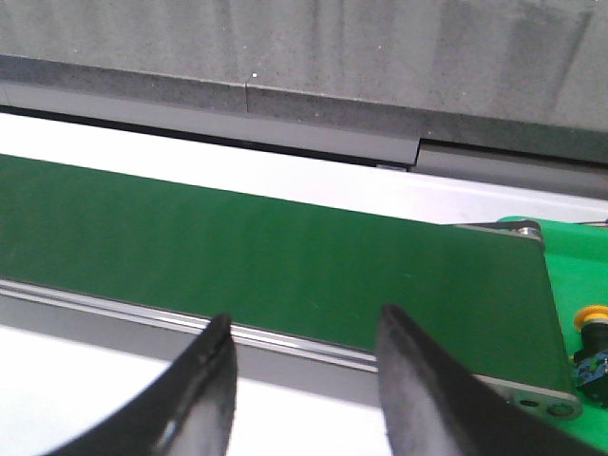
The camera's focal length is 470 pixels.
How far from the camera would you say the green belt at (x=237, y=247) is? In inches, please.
15.8 in.

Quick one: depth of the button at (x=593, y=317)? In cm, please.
40.2 cm.

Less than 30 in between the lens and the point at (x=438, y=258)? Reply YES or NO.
YES.

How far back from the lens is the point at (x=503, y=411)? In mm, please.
70 mm.

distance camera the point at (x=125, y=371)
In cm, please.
38.8 cm.

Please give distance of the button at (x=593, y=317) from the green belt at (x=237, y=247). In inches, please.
12.1 in.

